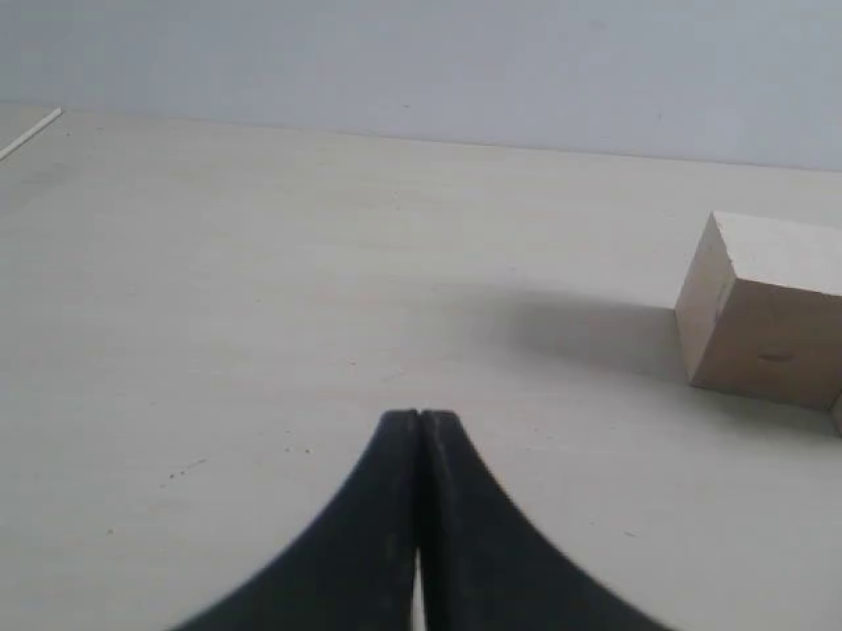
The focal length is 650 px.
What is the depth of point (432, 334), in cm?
41.2
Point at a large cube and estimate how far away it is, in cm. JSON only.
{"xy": [768, 309], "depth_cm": 35.0}
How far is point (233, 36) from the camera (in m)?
0.60
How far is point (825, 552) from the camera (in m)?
0.30
